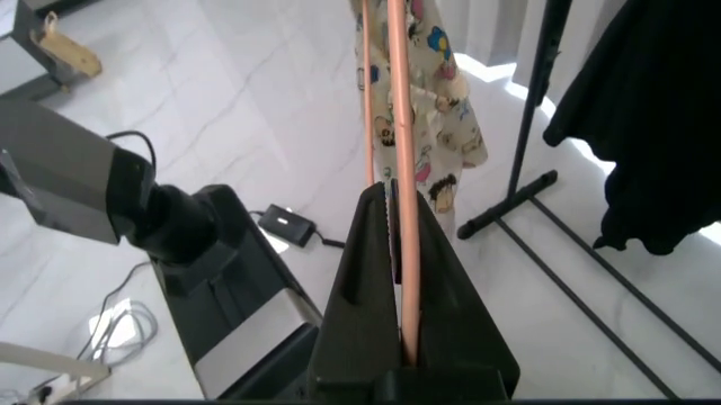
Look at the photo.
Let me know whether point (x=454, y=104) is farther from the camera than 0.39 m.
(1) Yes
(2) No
(1) Yes

